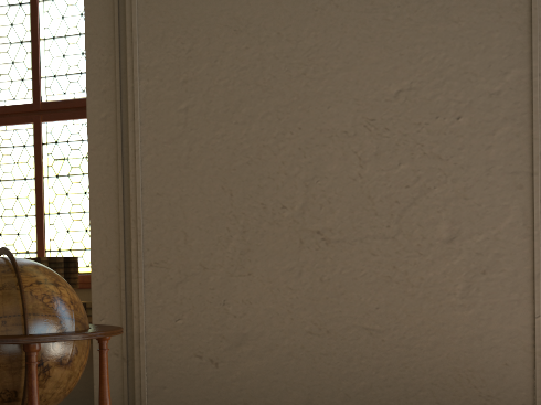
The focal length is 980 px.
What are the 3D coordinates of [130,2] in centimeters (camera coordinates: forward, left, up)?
(802, 113, 160)

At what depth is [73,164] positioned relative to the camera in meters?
9.19

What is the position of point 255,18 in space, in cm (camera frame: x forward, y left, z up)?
(769, 12, 140)

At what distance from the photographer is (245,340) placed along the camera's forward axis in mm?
7563

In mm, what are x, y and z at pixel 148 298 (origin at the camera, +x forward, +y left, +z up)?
(7827, 984, -772)

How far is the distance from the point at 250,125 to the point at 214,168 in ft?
1.42

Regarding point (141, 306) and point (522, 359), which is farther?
point (141, 306)

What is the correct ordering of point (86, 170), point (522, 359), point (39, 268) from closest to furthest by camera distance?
point (39, 268)
point (522, 359)
point (86, 170)

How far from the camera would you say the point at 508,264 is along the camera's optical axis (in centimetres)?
702

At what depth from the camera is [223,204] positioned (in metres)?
7.68

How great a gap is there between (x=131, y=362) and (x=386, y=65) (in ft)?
10.1

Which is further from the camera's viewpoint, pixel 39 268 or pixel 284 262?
pixel 284 262

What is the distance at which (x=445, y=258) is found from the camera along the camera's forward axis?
7156mm

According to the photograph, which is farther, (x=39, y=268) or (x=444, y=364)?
(x=444, y=364)

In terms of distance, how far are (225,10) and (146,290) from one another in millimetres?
2282

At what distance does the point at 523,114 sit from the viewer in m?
7.07

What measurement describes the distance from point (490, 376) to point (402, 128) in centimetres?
190

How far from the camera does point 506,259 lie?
7030 millimetres

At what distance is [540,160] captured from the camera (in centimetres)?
701

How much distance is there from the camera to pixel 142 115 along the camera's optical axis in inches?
312

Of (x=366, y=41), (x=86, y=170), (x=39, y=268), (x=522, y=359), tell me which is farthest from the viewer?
(x=86, y=170)

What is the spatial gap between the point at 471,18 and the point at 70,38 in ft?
12.8

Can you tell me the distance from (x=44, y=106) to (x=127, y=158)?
64.0 inches
